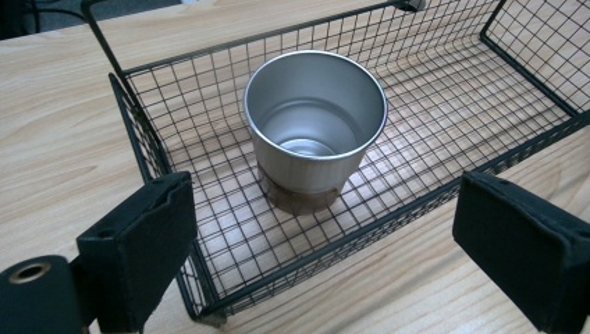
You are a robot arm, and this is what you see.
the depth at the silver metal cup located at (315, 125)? 9.3 inches.
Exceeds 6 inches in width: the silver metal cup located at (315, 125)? No.
